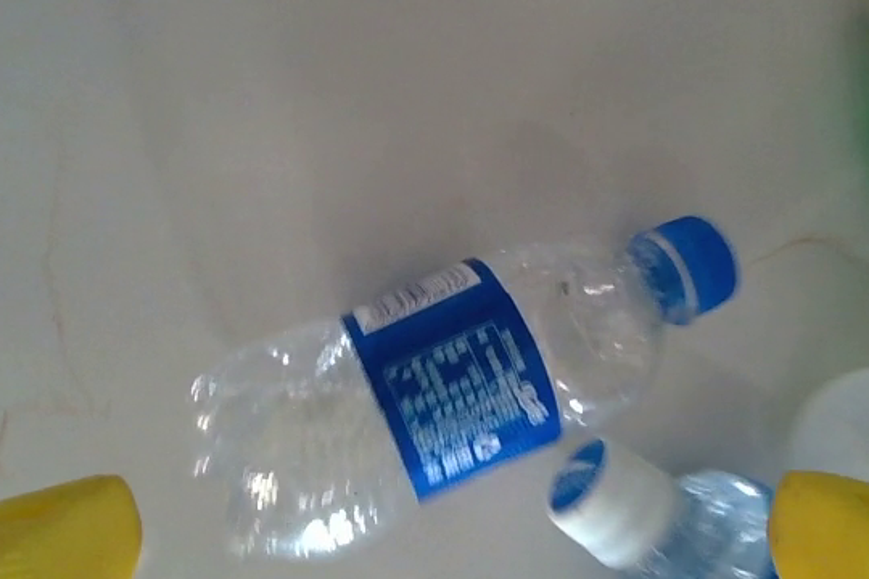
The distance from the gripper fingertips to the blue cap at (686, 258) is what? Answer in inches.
approx. 4.7 in
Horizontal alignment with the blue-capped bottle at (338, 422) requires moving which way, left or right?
left
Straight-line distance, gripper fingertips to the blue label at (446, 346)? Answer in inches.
approx. 2.4 in
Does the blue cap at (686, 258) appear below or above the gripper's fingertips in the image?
above
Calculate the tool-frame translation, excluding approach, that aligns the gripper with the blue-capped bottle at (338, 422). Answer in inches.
left: 1.0 in, down: 0.9 in
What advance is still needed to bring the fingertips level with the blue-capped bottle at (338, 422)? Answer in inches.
approx. 1.9 in
